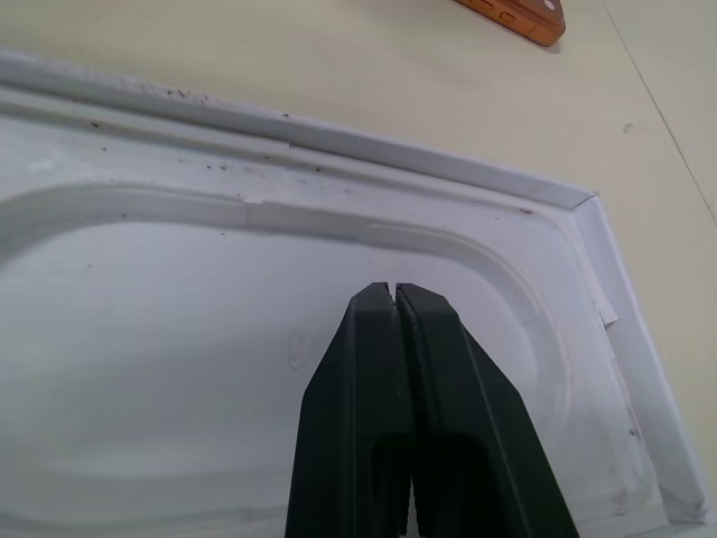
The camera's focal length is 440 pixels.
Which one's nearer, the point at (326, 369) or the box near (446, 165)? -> That would be the point at (326, 369).
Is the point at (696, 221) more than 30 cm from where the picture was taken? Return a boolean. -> false
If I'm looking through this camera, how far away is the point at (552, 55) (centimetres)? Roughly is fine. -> Somewhere near 21 cm.
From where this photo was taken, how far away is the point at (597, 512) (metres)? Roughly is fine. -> The depth is 0.10 m.
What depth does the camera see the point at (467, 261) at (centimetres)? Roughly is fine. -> Close to 12 cm.
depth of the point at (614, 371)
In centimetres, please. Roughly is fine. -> Estimated at 13 cm.
